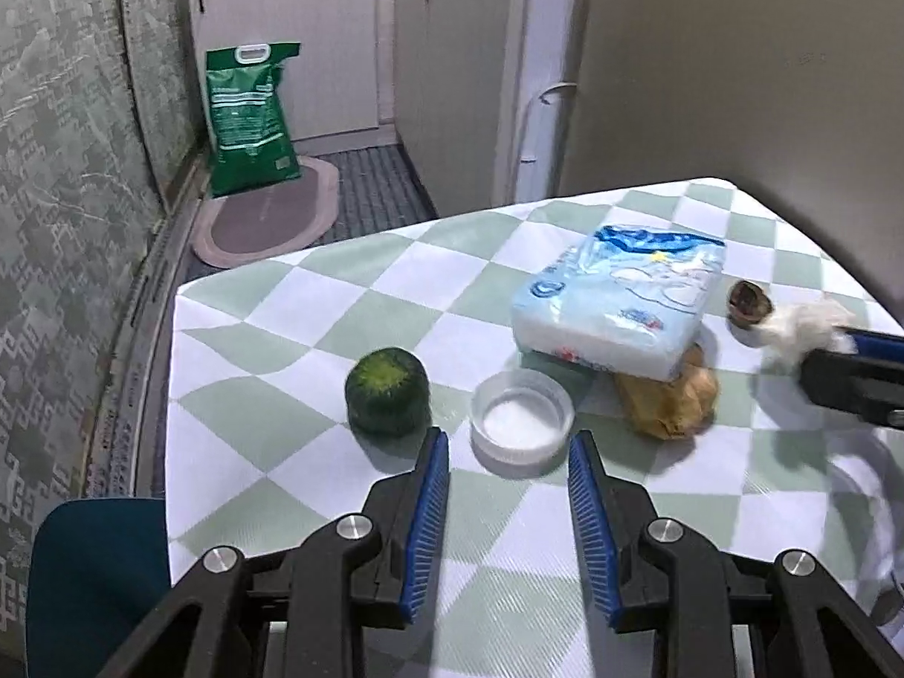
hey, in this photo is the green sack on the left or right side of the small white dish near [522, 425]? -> Left
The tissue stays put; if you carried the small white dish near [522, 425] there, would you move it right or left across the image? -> Right
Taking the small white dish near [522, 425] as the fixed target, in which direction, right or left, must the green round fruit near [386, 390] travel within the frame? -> Right
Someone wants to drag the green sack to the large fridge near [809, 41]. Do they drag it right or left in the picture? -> Right
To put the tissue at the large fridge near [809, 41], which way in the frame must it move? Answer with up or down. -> Up
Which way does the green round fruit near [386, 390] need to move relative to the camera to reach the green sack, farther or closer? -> Farther
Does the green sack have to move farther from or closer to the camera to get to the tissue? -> Closer
